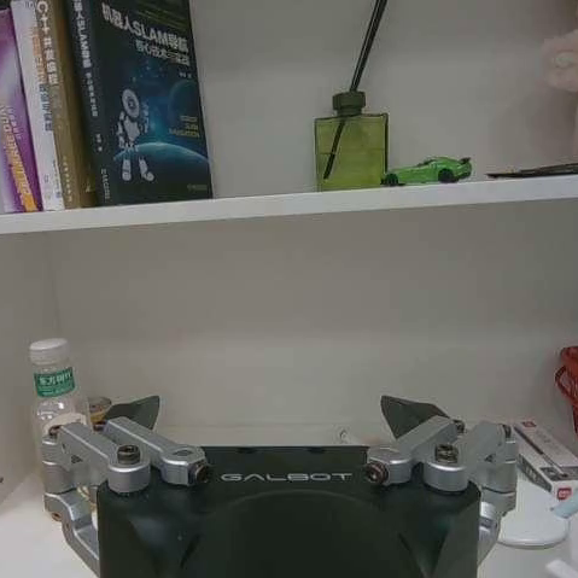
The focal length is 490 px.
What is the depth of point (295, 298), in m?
0.698
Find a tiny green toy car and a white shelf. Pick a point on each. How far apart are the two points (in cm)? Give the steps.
Tiny green toy car: pixel (425, 171), depth ≈ 45.2 cm
White shelf: pixel (270, 205), depth ≈ 41.3 cm
Difference across the image ≈ 15.0 cm
Depth difference = 45.2 − 41.3 = 3.9 cm
Total distance = √(difference across the image² + depth difference²) = √(15.0² + 3.9²) = 15.5 cm
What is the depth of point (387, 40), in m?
0.606
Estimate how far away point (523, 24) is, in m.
0.588
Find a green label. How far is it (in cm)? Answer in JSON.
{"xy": [51, 391], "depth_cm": 52.2}
